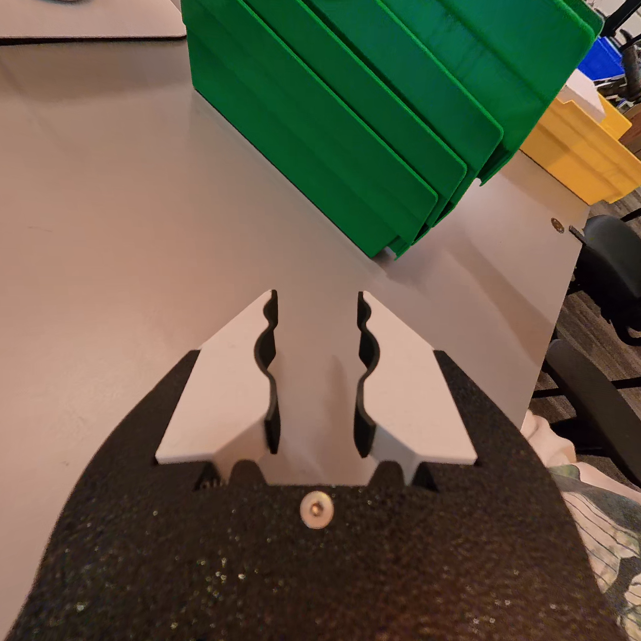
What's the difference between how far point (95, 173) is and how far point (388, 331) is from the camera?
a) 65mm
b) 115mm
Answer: b)
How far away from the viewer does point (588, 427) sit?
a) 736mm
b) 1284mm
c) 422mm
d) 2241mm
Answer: c)
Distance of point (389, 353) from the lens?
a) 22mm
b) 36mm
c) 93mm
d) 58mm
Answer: c)
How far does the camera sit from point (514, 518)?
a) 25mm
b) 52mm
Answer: b)
